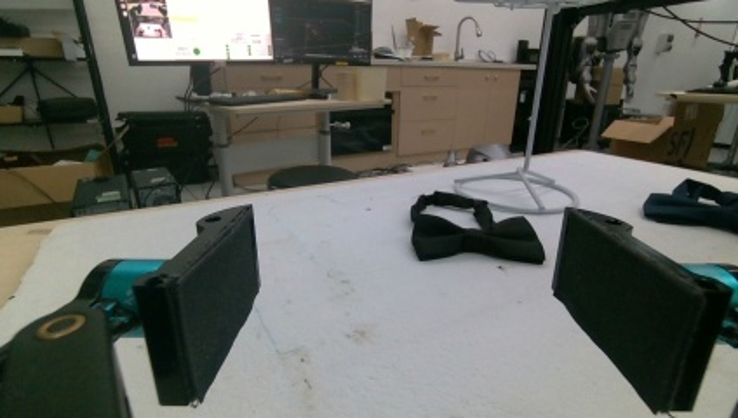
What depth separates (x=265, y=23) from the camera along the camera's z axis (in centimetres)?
167.3

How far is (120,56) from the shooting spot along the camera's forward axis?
2451 mm

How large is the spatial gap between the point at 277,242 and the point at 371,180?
8.05 inches

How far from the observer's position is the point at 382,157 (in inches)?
117.79

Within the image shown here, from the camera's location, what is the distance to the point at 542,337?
20.6 cm

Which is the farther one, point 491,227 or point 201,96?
point 201,96

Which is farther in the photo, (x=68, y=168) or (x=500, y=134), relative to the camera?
(x=500, y=134)

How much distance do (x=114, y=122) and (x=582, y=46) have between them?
11.723ft

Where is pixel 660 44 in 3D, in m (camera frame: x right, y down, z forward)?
(2.787, -1.575, 3.587)

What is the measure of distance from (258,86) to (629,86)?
3.197 m

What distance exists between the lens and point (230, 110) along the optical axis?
4.416ft

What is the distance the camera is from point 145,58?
1.396 meters

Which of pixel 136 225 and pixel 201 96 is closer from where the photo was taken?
pixel 136 225

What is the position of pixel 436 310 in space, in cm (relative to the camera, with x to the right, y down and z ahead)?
(4.0, 6.2, 22.9)

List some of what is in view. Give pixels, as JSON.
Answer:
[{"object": "black bow tie", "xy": [474, 234]}]

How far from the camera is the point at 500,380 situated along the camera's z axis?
0.581 feet

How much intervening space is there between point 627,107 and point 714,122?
5.891ft

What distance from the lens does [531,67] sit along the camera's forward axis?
130.31 inches
